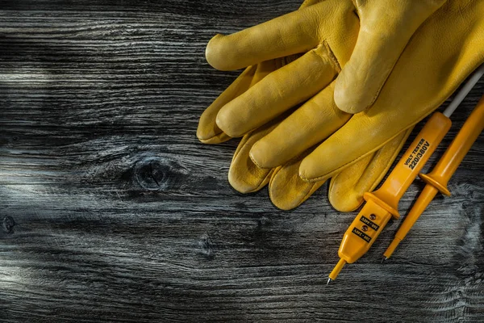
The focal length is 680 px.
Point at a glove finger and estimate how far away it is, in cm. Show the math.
Location: (277, 93)
Edges: (220, 128), (331, 59)
Span in pixels = √((331 − 220)² + (128 − 59)²) = 131 px
Real span ≈ 8.4 cm
Distance from the camera = focal length × real span ÷ span in pixels = 680 × 8.4 ÷ 131 = 43.6 cm
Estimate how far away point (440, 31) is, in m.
0.43
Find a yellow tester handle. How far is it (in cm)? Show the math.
Location: (390, 193)
Edges: (331, 278), (444, 115)
Span in pixels = √((444 − 331)² + (278 − 115)²) = 198 px
Real span ≈ 13.2 cm
Distance from the camera = focal length × real span ÷ span in pixels = 680 × 13.2 ÷ 198 = 45.3 cm
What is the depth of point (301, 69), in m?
0.44
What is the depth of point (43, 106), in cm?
48.6
